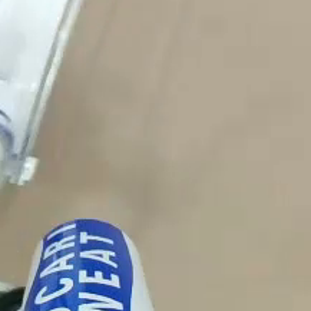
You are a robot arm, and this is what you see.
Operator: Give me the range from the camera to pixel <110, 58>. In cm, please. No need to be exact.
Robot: 43 centimetres.
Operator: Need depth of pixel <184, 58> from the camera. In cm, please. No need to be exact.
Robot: 44 centimetres.
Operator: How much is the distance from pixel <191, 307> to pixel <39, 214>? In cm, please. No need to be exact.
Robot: 17 centimetres.
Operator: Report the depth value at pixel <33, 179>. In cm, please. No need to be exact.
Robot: 43 centimetres.
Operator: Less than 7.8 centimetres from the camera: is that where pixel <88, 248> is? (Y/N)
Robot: N.
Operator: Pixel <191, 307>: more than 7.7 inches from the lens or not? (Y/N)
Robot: Y.
